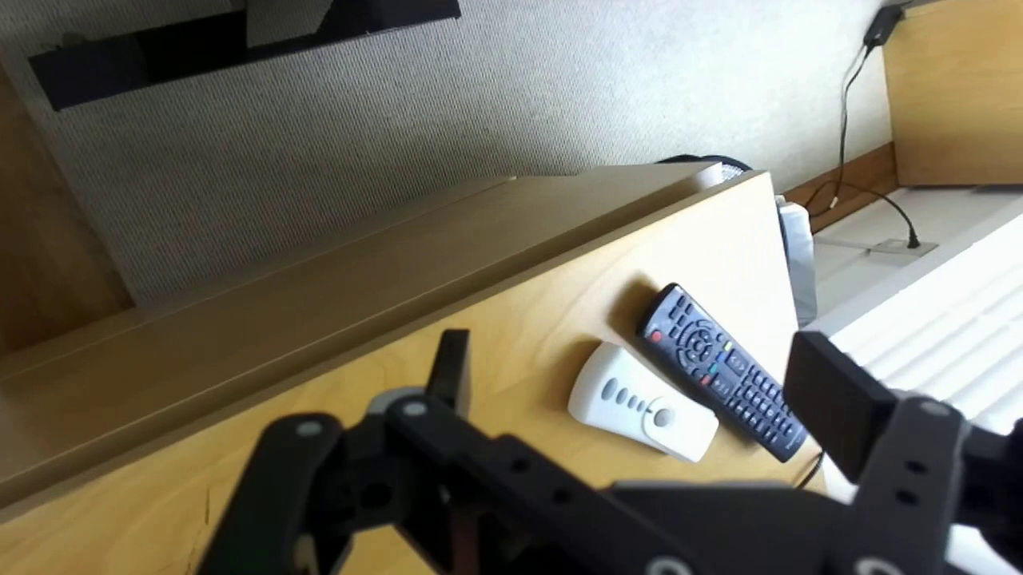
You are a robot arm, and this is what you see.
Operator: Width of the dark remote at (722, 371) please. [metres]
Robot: ~0.06 metres
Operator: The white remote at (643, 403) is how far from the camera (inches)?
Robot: ~16 inches
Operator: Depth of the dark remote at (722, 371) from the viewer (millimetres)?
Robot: ~452 millimetres
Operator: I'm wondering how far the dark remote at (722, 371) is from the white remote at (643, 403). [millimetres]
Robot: ~79 millimetres
